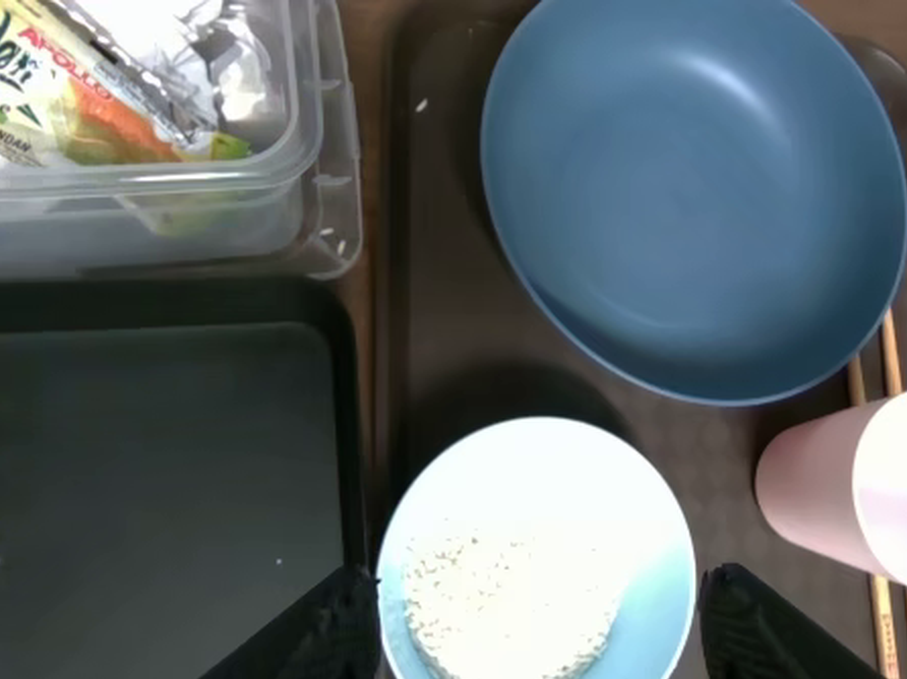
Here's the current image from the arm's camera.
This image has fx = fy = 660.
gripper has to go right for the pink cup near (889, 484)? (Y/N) Y.
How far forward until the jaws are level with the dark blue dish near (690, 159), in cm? 27.6cm.
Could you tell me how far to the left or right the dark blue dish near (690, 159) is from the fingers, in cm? 7.8cm to the right.
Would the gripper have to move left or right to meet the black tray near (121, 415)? Left.
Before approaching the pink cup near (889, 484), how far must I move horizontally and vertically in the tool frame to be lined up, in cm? 15.5cm to the right, then 10.0cm down.
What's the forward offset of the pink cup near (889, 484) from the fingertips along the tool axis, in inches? 6.5in.
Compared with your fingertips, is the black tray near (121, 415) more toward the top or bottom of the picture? Top.
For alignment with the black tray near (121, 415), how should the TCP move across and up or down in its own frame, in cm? 16.1cm to the left, then 5.7cm down.
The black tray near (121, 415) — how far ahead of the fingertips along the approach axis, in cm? 14.9cm.
